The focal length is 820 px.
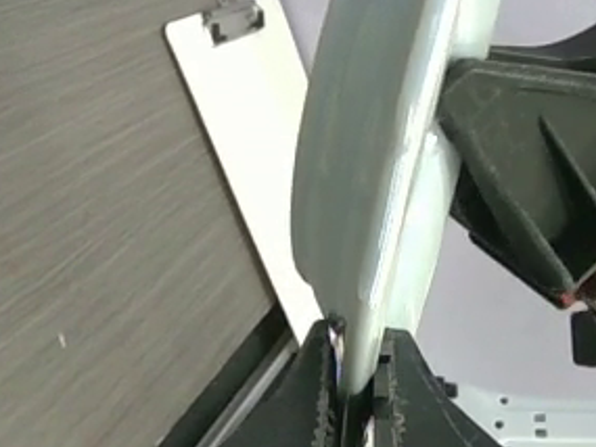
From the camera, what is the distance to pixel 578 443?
20.86 inches

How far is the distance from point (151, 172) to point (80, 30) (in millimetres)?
105

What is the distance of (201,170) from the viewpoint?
2.112ft

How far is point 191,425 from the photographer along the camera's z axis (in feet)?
1.86

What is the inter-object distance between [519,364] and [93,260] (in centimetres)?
53.8

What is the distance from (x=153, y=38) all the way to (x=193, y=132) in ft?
0.25

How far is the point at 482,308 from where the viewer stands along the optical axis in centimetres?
87.8

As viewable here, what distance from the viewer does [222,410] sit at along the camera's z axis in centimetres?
60.4

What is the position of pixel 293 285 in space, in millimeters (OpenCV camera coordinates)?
(-3, 54, 723)

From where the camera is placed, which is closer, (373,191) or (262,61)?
(373,191)

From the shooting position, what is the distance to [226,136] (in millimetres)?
677

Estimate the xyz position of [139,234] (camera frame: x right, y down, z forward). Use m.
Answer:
(-0.105, 0.008, 0.562)

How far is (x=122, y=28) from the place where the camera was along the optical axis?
0.59 m

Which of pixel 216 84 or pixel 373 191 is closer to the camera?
pixel 373 191

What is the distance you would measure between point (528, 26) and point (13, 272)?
51.0 cm

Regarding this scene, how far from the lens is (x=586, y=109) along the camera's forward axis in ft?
0.75

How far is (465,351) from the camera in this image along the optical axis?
2.970 feet

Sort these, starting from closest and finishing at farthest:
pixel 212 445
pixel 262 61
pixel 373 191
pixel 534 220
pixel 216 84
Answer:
pixel 373 191 → pixel 534 220 → pixel 212 445 → pixel 216 84 → pixel 262 61

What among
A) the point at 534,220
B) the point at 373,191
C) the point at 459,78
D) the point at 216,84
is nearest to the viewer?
the point at 373,191

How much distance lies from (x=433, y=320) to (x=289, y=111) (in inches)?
11.43

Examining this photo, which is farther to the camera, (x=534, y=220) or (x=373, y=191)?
(x=534, y=220)

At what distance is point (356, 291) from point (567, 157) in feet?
0.39

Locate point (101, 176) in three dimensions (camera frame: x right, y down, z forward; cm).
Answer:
(-12.4, -3.0, 54.0)
